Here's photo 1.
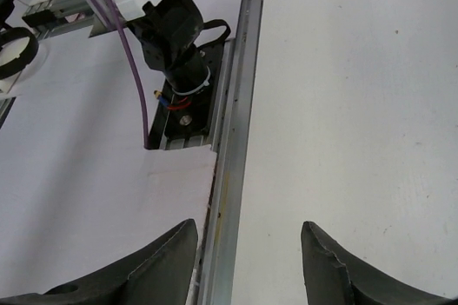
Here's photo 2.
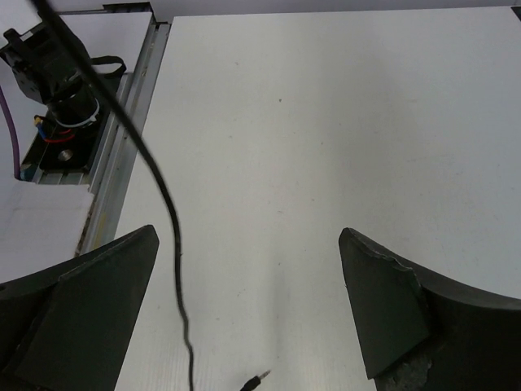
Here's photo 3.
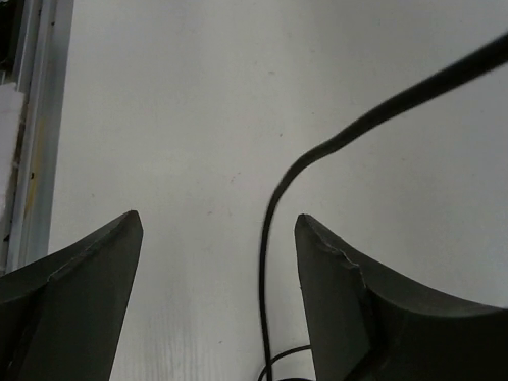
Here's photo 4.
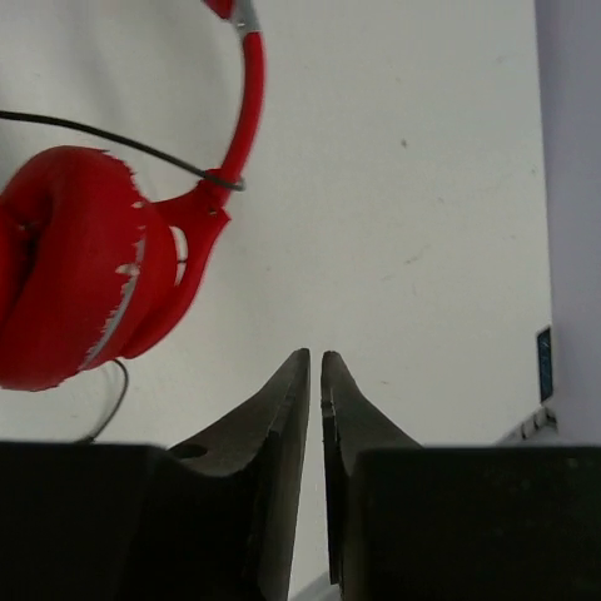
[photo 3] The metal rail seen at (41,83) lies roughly 0.341m from the fingertips.
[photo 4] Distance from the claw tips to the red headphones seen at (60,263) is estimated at 0.084m.
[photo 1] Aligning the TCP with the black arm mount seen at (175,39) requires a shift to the left.
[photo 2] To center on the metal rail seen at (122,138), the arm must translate left.
